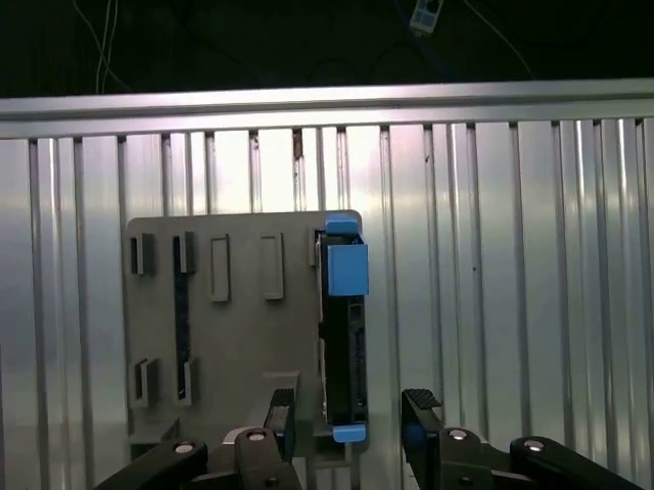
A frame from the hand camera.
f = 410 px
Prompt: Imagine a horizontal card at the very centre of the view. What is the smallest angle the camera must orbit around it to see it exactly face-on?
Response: About 2 deg

